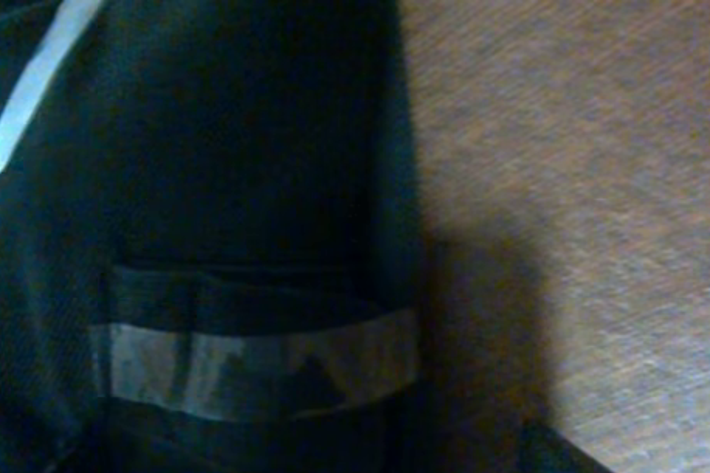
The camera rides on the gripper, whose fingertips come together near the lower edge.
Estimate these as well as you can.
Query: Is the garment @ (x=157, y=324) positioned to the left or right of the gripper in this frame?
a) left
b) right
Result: a
